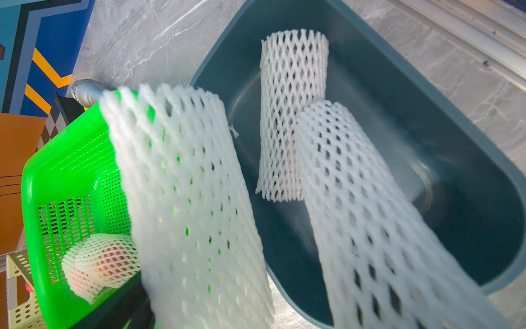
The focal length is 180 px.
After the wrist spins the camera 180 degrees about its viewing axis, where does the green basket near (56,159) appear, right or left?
right
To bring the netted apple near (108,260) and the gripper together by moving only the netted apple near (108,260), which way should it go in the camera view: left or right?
right
